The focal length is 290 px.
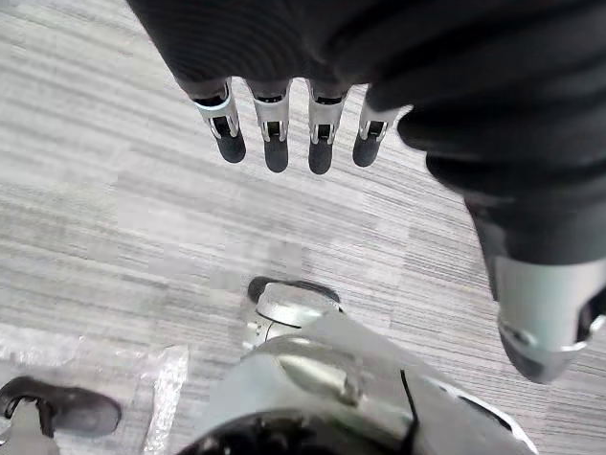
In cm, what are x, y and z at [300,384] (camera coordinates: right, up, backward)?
(-0.1, -7.5, -13.8)

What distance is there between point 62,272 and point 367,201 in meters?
0.56

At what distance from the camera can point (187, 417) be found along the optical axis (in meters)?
0.51

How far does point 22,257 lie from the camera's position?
1.529ft

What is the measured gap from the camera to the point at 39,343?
18.08 inches

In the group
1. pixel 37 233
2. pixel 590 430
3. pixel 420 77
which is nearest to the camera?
pixel 420 77

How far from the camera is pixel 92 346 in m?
0.48

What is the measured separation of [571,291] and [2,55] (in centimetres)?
75.7

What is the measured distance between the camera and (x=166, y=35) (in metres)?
0.07

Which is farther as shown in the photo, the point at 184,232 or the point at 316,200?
the point at 316,200

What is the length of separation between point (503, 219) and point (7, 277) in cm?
64.4

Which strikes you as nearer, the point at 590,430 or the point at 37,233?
the point at 37,233

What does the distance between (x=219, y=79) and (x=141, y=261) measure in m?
0.49

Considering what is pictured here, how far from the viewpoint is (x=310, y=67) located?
8.2 centimetres

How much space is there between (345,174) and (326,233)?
0.13 m

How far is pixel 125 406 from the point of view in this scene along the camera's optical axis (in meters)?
0.48

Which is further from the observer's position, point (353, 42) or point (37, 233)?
point (37, 233)

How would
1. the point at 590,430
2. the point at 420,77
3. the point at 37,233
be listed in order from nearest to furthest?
the point at 420,77, the point at 37,233, the point at 590,430

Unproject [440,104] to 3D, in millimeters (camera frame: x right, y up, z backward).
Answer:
(31, 27, -65)

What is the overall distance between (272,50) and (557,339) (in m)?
0.12

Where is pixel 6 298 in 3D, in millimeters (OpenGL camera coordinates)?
(-459, -110, -455)

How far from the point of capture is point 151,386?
49.2cm

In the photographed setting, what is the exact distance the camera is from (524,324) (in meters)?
0.09
